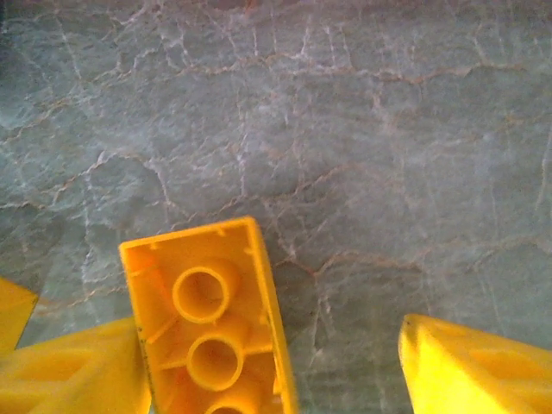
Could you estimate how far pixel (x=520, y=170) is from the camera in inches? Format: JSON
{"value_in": 4}
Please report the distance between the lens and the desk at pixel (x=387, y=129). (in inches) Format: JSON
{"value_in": 4}
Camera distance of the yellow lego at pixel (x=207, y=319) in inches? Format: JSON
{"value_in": 3}
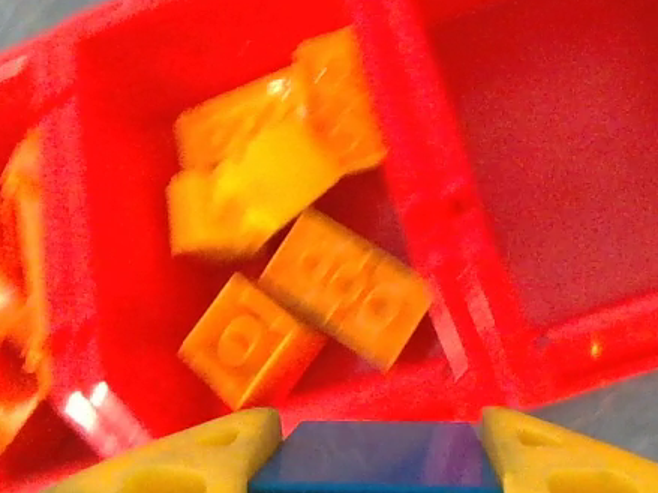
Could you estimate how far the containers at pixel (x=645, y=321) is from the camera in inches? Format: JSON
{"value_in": 7}
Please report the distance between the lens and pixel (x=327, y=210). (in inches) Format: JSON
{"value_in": 10}
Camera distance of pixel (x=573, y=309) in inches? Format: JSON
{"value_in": 8}
